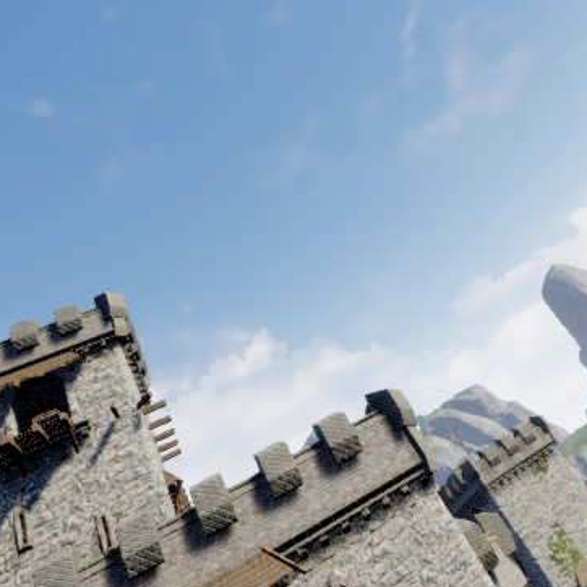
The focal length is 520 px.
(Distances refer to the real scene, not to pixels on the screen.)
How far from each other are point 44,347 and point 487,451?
45.1 metres

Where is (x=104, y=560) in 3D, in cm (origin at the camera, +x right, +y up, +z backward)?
(-723, -998, -2215)

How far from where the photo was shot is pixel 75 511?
2850 centimetres

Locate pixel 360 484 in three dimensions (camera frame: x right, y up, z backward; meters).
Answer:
(2.92, -7.94, -23.90)

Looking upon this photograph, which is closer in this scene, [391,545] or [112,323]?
[391,545]

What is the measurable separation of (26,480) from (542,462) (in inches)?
1972

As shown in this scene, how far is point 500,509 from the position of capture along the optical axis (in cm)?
5546

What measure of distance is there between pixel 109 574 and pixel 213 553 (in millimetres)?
3871

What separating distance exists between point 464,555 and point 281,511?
762cm

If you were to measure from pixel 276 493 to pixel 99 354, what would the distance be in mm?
15725

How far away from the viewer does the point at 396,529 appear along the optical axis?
920 inches

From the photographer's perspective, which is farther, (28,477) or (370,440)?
(28,477)

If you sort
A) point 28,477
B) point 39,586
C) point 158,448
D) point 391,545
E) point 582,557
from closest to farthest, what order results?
point 39,586
point 391,545
point 28,477
point 158,448
point 582,557

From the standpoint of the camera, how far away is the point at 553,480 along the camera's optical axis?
57059mm

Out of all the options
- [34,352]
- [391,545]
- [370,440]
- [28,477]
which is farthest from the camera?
[34,352]

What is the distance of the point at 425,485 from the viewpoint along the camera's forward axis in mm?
24293

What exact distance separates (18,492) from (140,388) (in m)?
10.7

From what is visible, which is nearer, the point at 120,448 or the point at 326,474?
the point at 326,474

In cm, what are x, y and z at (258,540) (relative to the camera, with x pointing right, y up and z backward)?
(-135, -957, -2261)

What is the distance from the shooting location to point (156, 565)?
71.6ft

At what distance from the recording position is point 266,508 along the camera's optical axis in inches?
915

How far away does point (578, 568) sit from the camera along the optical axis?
52.8m

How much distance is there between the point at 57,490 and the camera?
2899 cm
